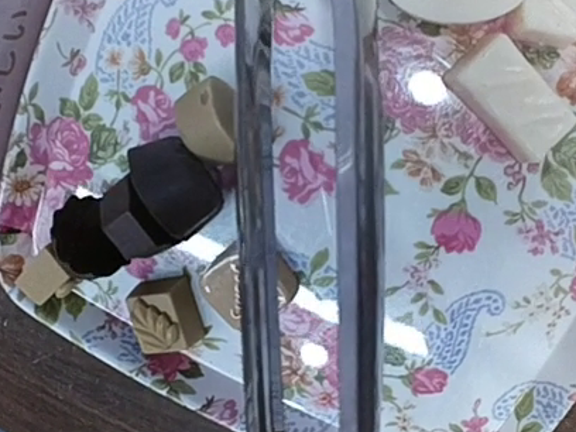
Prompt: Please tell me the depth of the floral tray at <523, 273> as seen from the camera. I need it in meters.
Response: Roughly 0.140 meters from the viewpoint.

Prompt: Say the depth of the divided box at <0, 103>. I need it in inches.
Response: Looks like 5.7 inches.

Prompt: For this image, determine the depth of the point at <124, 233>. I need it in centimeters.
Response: I'd estimate 13.7 centimeters.

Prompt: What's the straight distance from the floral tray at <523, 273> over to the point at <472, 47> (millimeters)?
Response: Just about 72 millimeters.

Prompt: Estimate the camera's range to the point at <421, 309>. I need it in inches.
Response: 5.8 inches from the camera.

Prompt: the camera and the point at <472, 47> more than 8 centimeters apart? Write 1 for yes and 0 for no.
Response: 1

